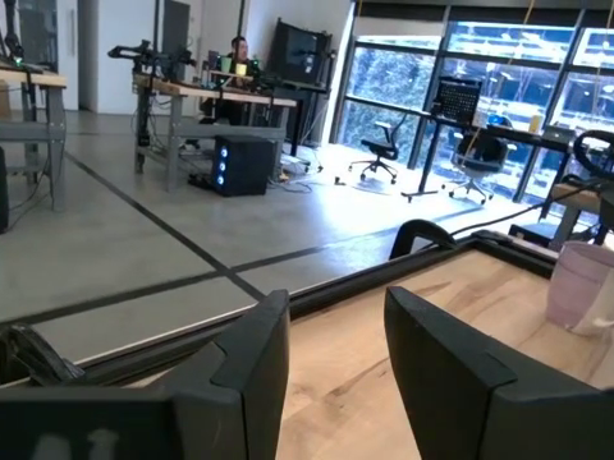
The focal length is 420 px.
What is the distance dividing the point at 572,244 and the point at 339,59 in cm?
519.7

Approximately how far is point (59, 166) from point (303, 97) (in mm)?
2068

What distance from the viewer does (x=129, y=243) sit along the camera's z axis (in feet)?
7.691

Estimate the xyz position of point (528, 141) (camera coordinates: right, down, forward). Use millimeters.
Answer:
(1859, -745, 3508)

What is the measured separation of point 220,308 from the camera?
1879 millimetres

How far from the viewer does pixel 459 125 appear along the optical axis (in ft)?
11.943

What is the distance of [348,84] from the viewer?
17.725ft

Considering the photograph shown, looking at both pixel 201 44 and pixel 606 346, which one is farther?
pixel 201 44

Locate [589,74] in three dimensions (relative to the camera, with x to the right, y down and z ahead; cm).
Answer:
(263.3, -145.2, 391.3)

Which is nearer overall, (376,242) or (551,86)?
(376,242)

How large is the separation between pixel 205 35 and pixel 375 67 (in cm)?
209.0

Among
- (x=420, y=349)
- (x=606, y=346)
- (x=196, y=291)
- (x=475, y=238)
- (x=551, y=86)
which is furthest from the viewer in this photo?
(x=551, y=86)

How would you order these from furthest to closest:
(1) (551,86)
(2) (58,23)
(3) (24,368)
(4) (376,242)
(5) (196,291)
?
1. (2) (58,23)
2. (1) (551,86)
3. (4) (376,242)
4. (5) (196,291)
5. (3) (24,368)

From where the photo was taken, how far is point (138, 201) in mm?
2951

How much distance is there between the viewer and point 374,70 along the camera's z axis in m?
5.195

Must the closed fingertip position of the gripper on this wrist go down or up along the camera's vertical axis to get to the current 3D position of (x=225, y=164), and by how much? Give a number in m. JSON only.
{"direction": "up", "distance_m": 0.525}

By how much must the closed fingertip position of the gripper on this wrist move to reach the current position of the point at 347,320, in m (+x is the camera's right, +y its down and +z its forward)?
(0.038, 0.081, 0.357)

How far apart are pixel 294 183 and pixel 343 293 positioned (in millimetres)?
3626

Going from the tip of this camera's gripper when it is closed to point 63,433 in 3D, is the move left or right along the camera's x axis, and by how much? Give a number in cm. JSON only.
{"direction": "left", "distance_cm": 2.9}

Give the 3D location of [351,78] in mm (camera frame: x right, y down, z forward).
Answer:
(566, -1953, 5373)

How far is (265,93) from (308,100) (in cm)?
62.3

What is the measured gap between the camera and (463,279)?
2.102ft

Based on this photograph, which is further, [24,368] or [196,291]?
[196,291]

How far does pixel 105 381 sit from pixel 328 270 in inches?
84.65

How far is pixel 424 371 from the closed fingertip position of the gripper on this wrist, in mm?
34

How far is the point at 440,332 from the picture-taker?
0.253 feet

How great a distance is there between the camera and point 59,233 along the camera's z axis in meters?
2.306
